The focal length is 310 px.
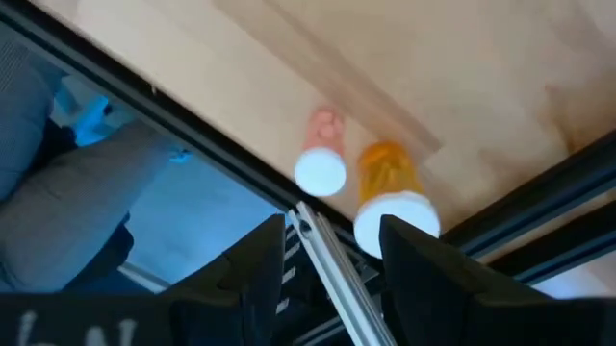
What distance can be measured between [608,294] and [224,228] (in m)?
1.321

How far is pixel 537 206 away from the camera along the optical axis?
200mm

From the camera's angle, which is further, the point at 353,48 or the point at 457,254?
the point at 353,48

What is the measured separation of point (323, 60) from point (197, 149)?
112 millimetres

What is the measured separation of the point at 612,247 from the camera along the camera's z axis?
0.204 metres

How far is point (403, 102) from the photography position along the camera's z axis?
0.194m

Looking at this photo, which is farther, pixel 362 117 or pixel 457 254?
pixel 362 117

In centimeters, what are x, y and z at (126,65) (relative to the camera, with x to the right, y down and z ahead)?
(-12.0, -7.0, 20.5)

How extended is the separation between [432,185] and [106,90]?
23.7 cm

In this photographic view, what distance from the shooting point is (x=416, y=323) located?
0.083 metres

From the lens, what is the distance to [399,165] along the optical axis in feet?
0.621

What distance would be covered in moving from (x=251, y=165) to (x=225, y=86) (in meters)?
0.061

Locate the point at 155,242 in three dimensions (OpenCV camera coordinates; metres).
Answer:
(-0.762, 0.359, 1.546)

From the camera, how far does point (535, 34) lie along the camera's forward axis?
0.534 ft

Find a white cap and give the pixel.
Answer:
(376,220)

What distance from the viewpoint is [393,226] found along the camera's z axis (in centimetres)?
9.8

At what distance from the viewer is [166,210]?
1398 millimetres

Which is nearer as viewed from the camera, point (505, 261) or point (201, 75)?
point (201, 75)
